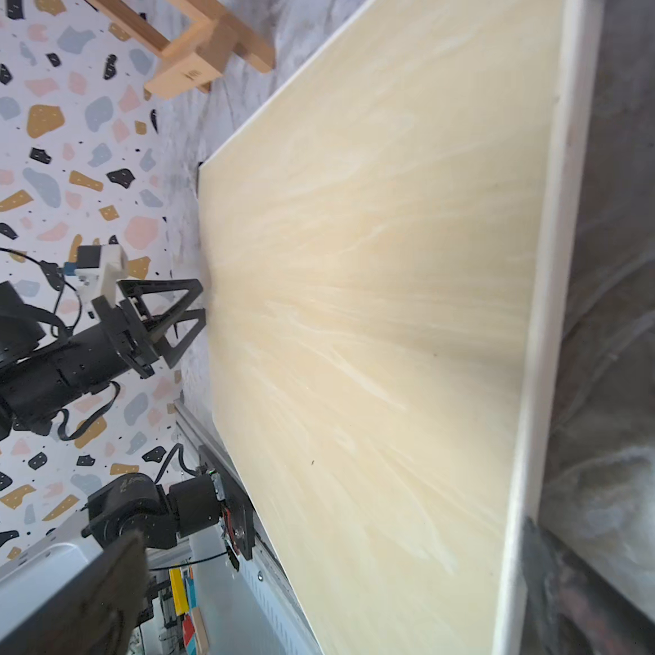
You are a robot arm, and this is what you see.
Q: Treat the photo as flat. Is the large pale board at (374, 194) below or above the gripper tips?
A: Above
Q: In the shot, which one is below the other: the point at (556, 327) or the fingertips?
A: The fingertips
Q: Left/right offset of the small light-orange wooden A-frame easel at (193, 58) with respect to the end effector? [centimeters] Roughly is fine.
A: 10 centimeters to the left
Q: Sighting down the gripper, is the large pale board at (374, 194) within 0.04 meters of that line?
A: Nope
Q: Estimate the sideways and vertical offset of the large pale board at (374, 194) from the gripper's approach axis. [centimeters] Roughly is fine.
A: 1 centimeter to the right, 7 centimeters up
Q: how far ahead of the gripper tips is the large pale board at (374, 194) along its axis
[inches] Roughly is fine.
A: 4 inches
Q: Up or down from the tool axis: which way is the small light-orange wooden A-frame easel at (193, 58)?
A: Up
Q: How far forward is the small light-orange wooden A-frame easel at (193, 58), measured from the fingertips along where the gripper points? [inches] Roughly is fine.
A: 10 inches
